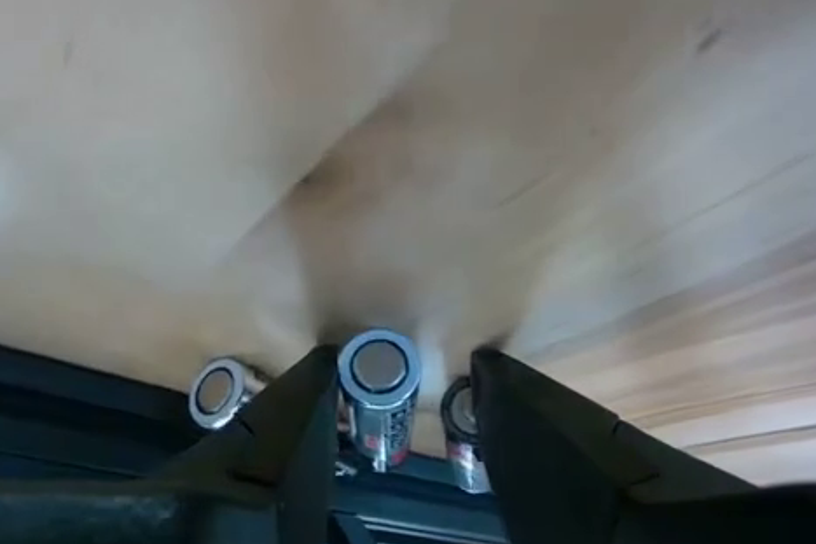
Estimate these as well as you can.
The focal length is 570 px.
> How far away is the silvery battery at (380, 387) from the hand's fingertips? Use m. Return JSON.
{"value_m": 0.012}
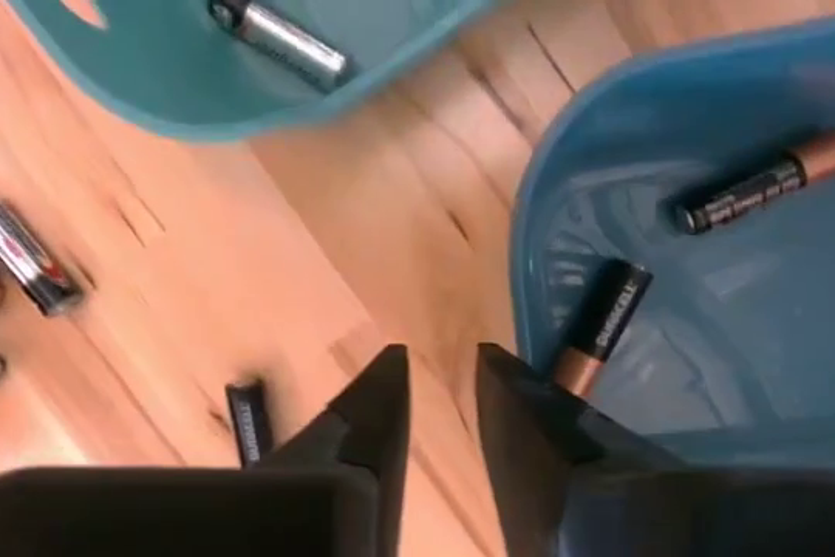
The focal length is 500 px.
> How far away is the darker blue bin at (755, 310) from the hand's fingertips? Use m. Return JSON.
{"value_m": 0.125}
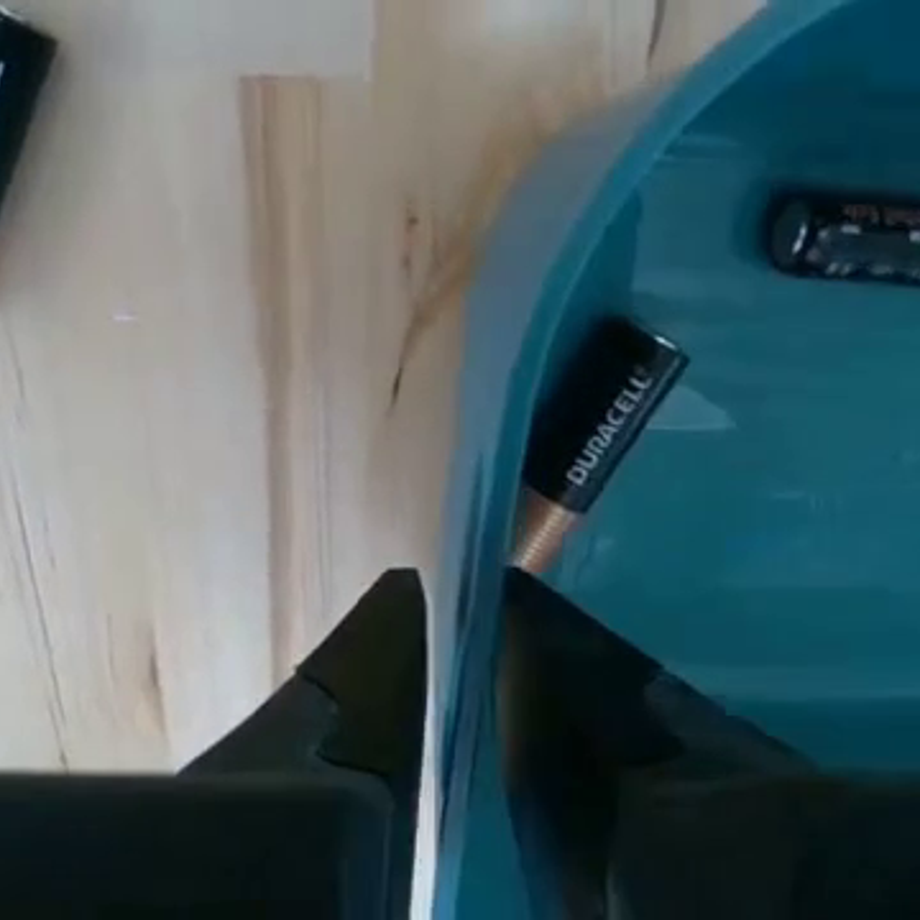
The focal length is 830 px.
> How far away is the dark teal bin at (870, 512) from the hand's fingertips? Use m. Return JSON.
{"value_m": 0.107}
